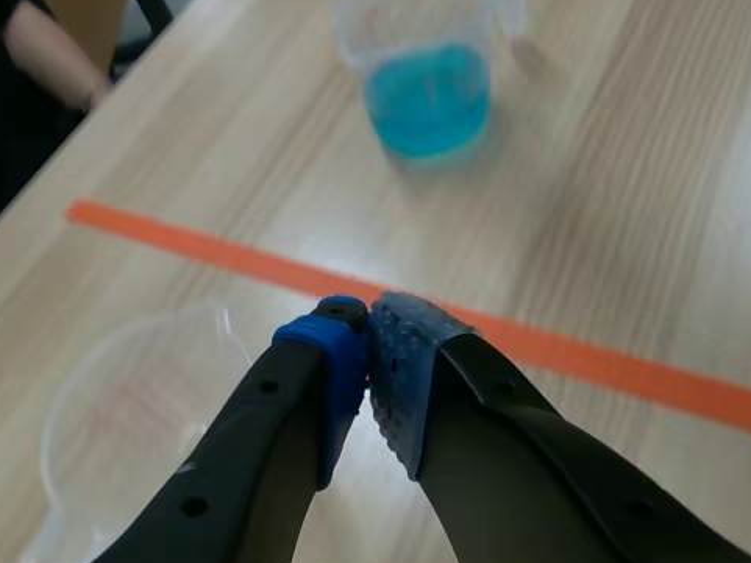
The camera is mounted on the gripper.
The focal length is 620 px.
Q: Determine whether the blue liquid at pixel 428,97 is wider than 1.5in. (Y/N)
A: Y
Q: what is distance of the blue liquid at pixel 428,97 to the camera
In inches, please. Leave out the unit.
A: 13.9
